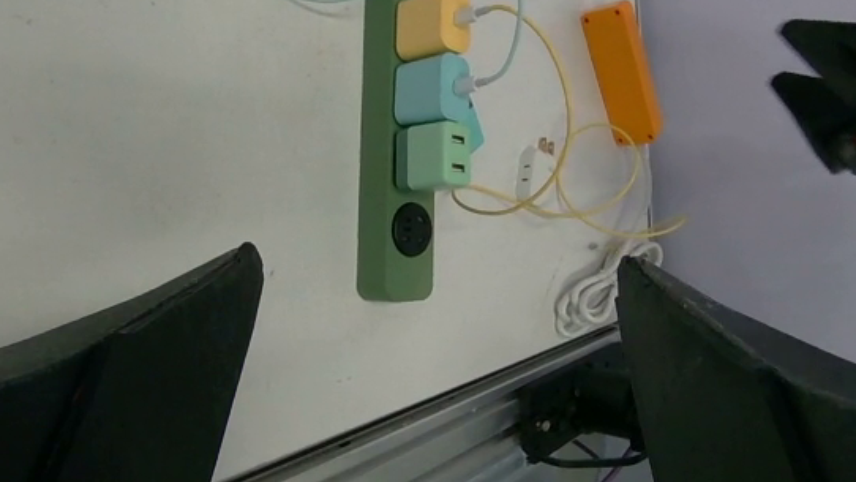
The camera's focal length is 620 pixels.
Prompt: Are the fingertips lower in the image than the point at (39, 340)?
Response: no

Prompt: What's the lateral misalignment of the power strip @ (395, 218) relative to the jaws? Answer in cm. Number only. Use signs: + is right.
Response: -4.0

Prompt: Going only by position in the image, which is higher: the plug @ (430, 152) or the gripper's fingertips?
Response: the plug @ (430, 152)

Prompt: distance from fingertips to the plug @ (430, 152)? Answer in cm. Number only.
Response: 23.8

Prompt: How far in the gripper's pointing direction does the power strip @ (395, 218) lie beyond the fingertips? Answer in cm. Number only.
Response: 16.4

